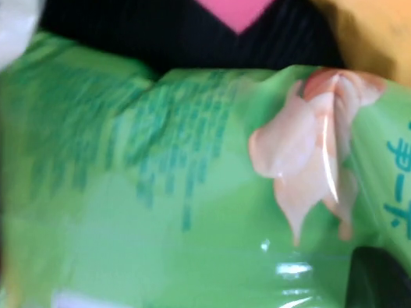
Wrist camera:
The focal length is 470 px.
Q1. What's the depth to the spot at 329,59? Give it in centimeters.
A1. The camera is 18 centimeters from the spot at 329,59.

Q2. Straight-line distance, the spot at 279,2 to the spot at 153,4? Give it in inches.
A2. ~2 inches

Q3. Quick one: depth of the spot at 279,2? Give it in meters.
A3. I'd estimate 0.18 meters.

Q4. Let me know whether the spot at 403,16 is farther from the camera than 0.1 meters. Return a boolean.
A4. True

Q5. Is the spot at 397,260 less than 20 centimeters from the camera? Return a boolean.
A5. True

